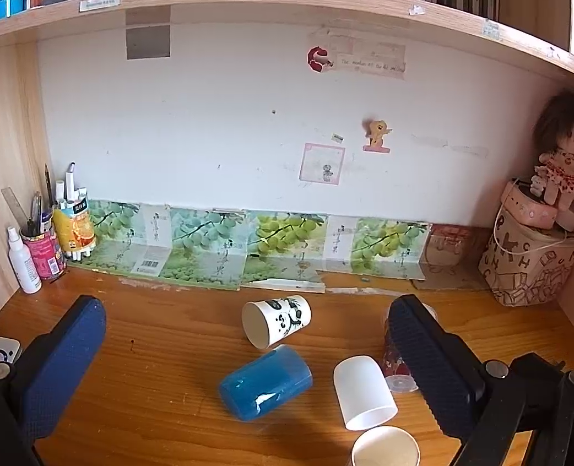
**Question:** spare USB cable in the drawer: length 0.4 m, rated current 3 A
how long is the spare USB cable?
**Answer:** 0.4 m

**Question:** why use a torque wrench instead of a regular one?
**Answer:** It lets you tighten a fastener to a set torque so you don't over- or under-tighten it.

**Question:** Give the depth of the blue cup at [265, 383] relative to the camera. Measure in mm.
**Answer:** 365 mm

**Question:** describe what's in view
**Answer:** A wooden desk with several cups on it between dark gripper fingers, bottles and a pen holder at the left, a doll at the right, and a white wall with stickers behind.

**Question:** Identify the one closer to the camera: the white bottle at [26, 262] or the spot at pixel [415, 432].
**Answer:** the spot at pixel [415, 432]

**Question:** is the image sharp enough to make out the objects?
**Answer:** Yes, it's reasonably sharp and the objects are easy to make out.

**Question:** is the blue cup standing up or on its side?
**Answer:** It's lying on its side.

